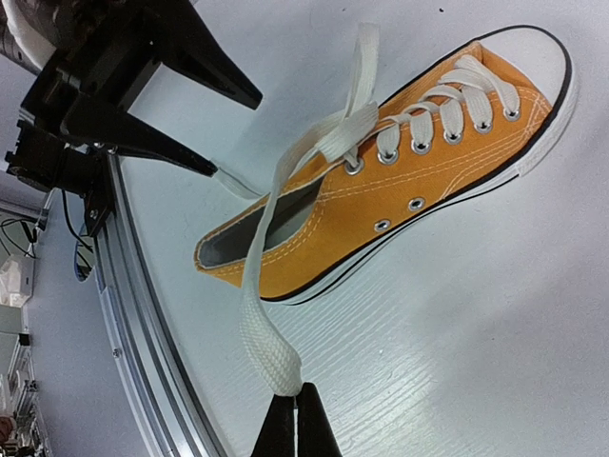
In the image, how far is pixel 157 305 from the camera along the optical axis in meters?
0.307

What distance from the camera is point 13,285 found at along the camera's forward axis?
1.766 ft

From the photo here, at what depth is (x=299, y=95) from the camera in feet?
0.874

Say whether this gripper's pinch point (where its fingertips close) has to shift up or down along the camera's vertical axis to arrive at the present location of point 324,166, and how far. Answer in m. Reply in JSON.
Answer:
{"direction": "up", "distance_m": 0.081}

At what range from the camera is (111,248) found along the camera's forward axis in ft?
1.205

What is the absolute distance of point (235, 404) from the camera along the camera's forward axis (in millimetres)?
229

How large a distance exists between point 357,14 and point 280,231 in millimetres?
228

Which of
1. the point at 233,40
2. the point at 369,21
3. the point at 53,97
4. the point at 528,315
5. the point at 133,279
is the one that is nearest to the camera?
the point at 53,97

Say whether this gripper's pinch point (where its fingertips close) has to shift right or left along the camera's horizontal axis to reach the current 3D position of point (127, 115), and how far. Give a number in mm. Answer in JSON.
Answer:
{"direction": "left", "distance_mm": 81}

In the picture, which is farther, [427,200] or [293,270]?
[293,270]

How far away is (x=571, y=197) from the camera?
13.9cm

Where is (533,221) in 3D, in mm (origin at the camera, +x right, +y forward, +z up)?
(131, 151, 4)

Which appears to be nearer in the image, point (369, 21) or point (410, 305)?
point (410, 305)

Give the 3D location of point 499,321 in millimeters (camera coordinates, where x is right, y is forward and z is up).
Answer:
(109, 150, -50)

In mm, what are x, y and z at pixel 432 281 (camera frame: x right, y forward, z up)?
(77, 176, -30)

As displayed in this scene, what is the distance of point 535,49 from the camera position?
0.411ft

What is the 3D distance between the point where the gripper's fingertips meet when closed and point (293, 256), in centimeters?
7.9

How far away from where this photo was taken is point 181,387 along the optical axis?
0.836 ft

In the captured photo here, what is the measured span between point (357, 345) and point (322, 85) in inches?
7.98

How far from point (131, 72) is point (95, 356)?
360 millimetres

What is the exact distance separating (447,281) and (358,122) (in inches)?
4.02

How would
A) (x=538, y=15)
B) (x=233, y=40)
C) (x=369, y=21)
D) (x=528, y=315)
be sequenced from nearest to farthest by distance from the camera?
(x=528, y=315) < (x=538, y=15) < (x=369, y=21) < (x=233, y=40)

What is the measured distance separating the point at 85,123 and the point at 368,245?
0.504 feet

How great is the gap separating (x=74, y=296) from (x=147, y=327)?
231 mm

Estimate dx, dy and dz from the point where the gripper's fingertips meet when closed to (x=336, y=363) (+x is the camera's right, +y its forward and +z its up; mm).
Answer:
(22, 102, -34)

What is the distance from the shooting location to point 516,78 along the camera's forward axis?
0.422 feet

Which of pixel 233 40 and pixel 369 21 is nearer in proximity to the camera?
pixel 369 21
